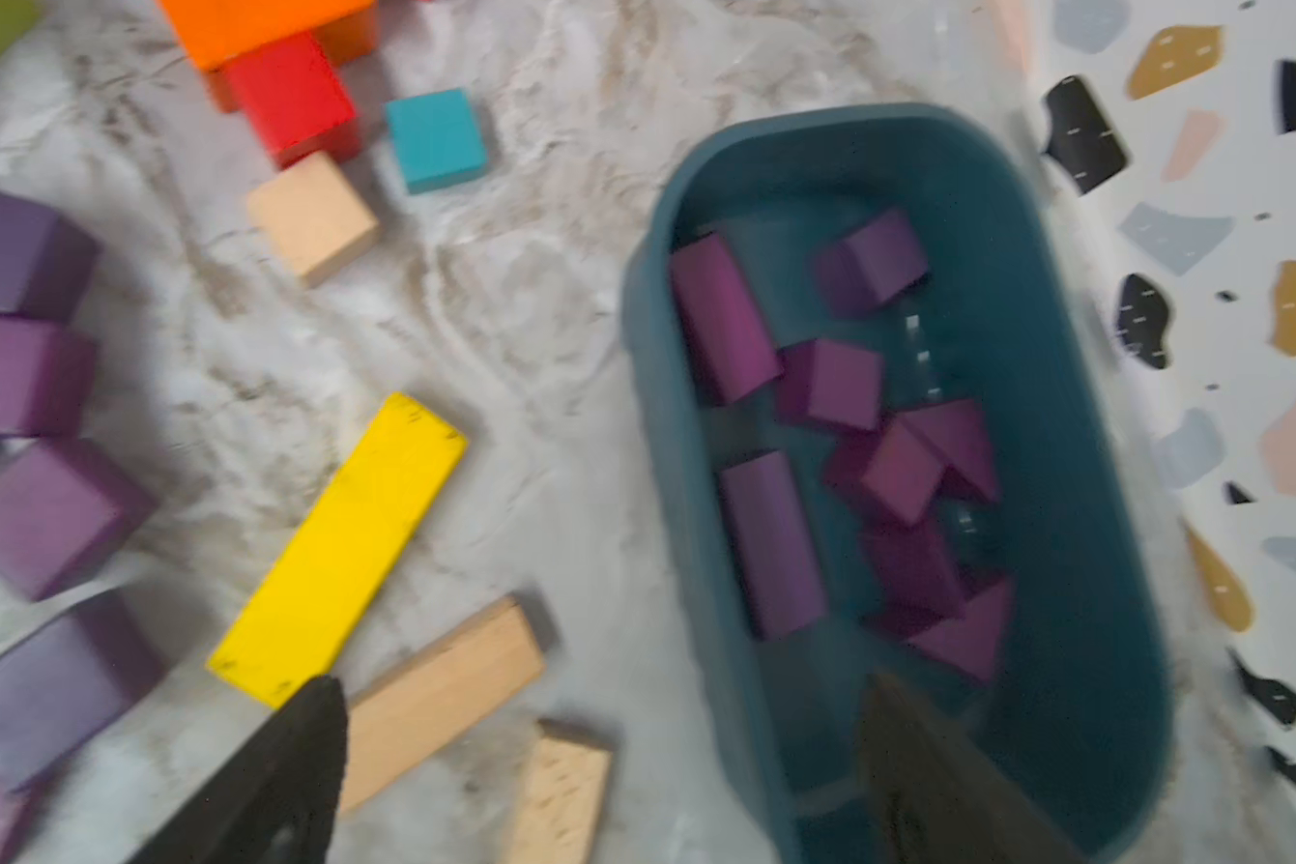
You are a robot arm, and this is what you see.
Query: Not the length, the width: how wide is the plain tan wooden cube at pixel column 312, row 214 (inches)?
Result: 1.2 in
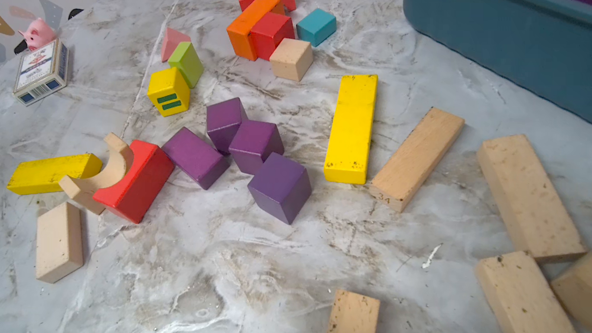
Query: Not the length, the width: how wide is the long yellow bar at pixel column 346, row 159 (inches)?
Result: 1.1 in
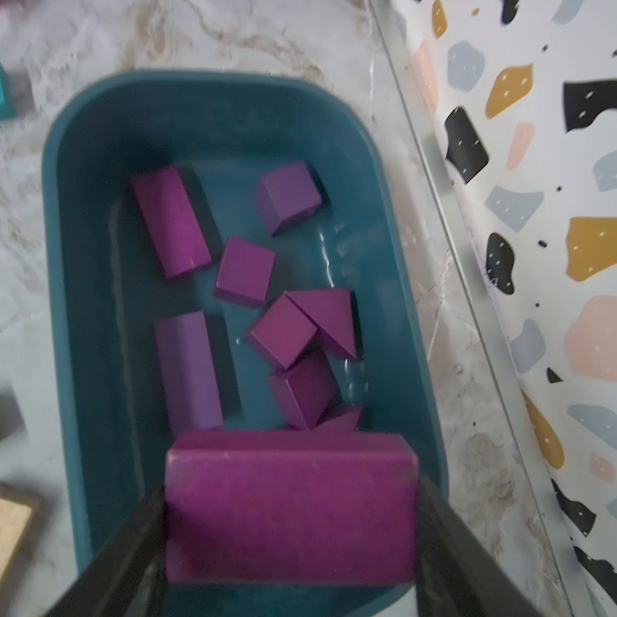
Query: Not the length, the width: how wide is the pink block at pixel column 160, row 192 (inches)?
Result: 1.1 in
